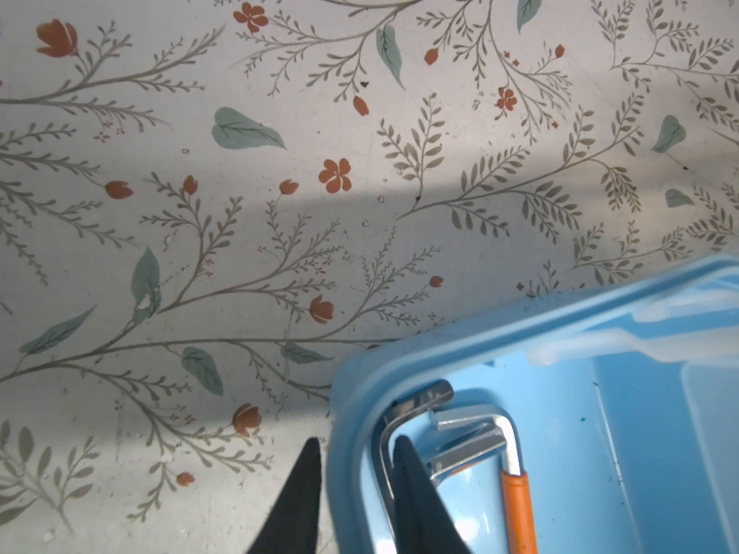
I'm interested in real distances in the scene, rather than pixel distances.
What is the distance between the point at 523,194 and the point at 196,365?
181 millimetres

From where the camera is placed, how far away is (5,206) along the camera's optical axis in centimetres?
11.6

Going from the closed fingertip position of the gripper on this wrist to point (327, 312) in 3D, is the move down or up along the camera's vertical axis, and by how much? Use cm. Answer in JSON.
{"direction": "up", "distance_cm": 3.6}

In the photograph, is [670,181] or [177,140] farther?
[670,181]

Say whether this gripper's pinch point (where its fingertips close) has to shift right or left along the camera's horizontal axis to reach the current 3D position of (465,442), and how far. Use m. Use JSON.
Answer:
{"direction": "right", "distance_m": 0.048}

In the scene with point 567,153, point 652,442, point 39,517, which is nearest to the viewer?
point 39,517

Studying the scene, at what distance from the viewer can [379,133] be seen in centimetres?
15.8

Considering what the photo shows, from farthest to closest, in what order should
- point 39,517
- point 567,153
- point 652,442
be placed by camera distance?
1. point 567,153
2. point 652,442
3. point 39,517

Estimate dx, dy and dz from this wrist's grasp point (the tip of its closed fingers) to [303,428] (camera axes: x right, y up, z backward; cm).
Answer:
(-2.4, -1.1, -4.1)

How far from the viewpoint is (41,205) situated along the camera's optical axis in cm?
11.9

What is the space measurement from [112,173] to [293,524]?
14.3cm

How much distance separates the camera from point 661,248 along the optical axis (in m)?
0.20

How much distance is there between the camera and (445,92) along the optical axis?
170 mm

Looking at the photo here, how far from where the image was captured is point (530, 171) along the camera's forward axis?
0.18m

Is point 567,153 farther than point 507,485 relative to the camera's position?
Yes

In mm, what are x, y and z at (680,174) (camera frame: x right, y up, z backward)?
(196, 61, -206)

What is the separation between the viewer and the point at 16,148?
0.12 metres

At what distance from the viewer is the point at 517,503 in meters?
0.14

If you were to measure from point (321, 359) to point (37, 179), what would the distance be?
0.442ft

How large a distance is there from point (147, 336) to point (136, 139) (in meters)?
0.08

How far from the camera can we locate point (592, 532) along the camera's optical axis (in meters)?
0.16

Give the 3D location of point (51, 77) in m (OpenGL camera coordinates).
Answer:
(-0.133, 0.078, -0.124)

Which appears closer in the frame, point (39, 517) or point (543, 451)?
point (39, 517)

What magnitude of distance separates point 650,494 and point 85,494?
0.25m

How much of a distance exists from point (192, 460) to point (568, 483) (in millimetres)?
178

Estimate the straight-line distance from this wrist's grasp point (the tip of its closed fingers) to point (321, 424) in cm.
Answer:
4.8

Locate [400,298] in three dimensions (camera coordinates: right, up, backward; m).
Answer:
(0.015, -0.010, -0.152)
